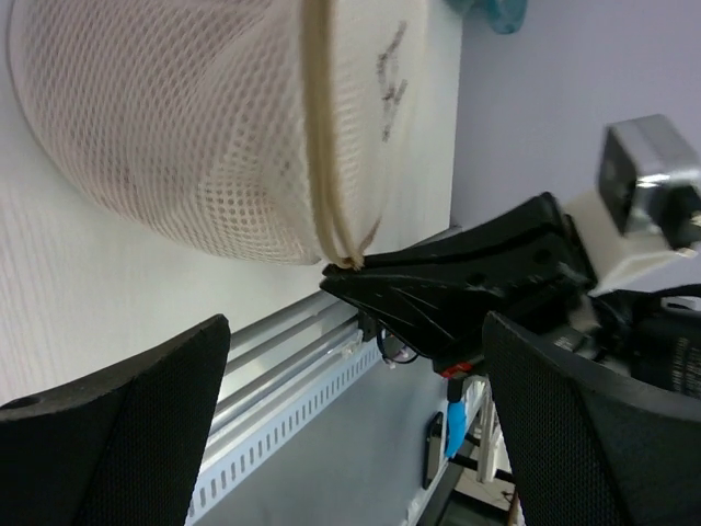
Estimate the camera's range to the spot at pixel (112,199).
Approximately 20.6 centimeters.
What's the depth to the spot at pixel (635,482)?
Looks like 6.6 centimeters.
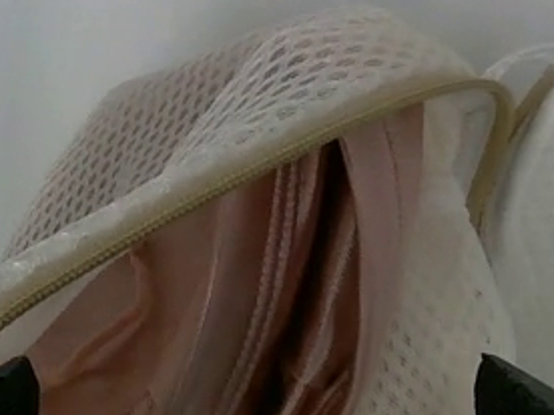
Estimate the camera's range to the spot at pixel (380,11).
Approximately 24.8 centimeters.
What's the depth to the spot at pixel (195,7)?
Looks like 26.7 centimeters.
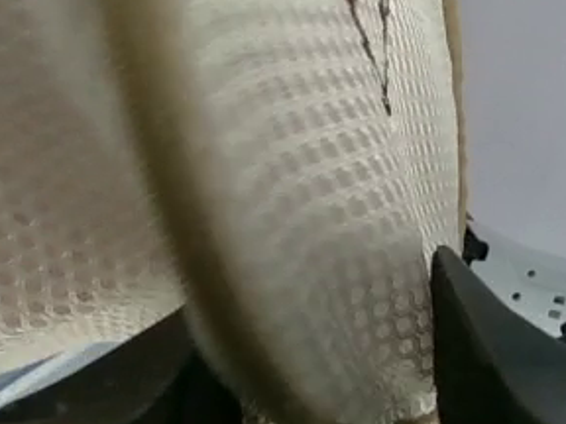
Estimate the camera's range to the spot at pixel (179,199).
Approximately 9.2 centimeters.
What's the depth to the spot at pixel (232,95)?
Looks like 9.7 centimeters.
